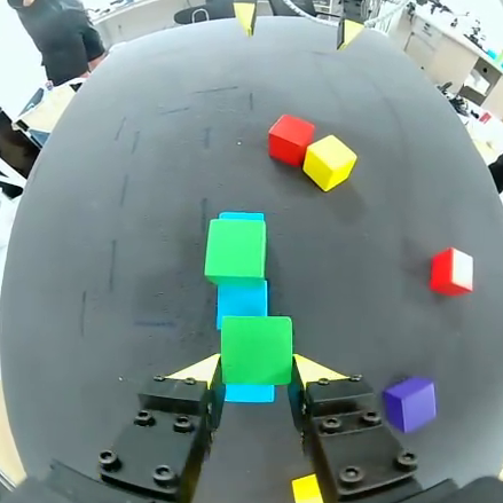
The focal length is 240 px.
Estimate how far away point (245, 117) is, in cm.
22.1
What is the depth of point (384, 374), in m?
0.153
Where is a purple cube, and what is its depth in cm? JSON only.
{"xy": [409, 399], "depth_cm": 12.0}
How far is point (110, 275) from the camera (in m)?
0.181
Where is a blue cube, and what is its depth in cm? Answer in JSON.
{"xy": [236, 300], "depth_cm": 14.3}
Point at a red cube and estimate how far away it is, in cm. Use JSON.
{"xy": [292, 134], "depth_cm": 17.5}
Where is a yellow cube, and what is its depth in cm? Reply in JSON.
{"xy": [330, 160], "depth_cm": 16.6}
